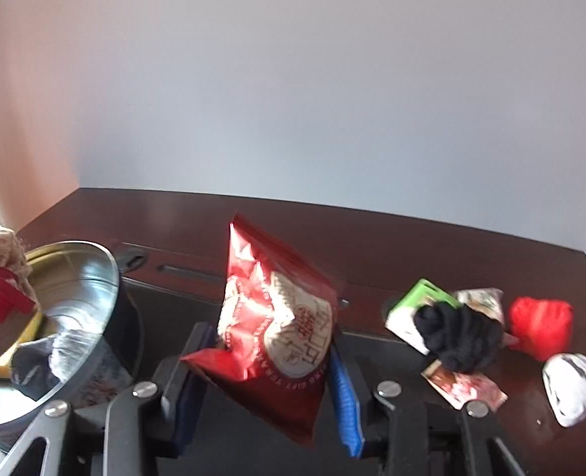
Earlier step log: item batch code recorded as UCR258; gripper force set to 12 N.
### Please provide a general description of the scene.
A gripper holds a shiny packet above a dark table set against a plain wall. A round metal container with items inside stands on the left, while a group of small packets and bundled fabric-like items lies on the right.

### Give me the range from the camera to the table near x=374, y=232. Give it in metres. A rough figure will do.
0.45 m

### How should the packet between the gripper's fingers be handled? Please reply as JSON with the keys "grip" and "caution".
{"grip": "gentle but secure", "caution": "Avoid squeezing hard, as the thin packaging may tear or its contents may be crushed."}

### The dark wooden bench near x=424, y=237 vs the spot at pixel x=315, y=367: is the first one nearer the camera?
No

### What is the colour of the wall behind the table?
Pale grey-white

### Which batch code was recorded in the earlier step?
UCR258

